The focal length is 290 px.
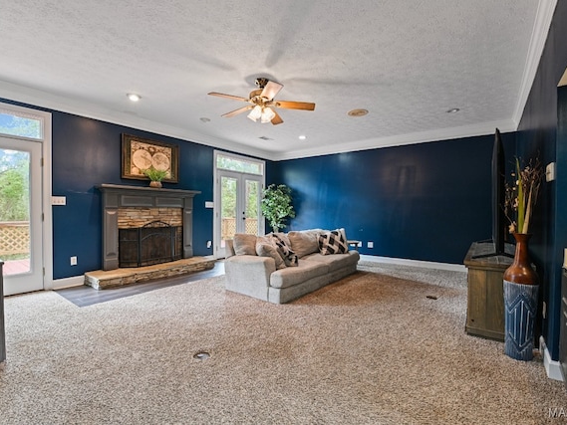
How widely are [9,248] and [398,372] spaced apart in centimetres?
482

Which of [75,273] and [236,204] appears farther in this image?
[236,204]

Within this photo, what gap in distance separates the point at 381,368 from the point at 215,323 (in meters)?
1.63

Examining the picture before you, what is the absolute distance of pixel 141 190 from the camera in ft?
16.4

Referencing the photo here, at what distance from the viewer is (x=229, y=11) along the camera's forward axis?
7.39 feet

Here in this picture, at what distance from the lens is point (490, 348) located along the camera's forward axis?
2.35 meters

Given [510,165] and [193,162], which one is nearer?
[510,165]

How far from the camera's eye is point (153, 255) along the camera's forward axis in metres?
5.24

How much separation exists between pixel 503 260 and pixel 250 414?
2.53m

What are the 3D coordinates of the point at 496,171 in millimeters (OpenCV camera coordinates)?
(2093, -401, 2735)

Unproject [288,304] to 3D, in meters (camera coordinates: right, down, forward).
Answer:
(0.07, 1.11, 3.49)

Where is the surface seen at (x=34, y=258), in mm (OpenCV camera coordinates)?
(-3400, 627, 4058)

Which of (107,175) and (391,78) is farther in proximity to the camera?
(107,175)

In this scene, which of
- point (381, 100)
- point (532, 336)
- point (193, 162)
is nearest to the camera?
point (532, 336)

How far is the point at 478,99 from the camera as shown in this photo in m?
3.84

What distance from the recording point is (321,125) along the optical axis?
5227 millimetres

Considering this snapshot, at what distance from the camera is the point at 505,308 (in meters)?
2.26

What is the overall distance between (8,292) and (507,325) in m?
5.60

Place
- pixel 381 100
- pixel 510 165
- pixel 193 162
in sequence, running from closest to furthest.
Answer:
pixel 381 100 < pixel 510 165 < pixel 193 162

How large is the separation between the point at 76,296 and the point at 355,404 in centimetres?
381

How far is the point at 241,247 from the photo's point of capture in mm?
3942

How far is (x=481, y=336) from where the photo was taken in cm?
255

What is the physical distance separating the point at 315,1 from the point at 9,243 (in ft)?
15.2
